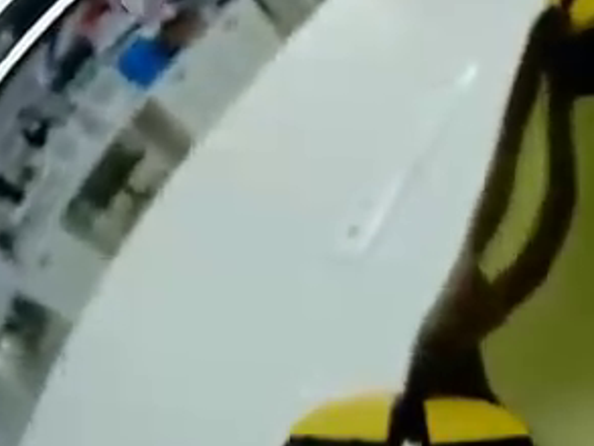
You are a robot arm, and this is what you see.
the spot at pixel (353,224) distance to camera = 17in.
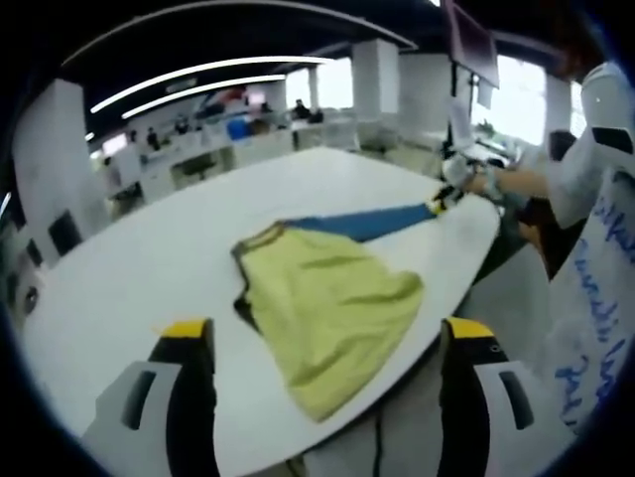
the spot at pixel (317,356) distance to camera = 10in.
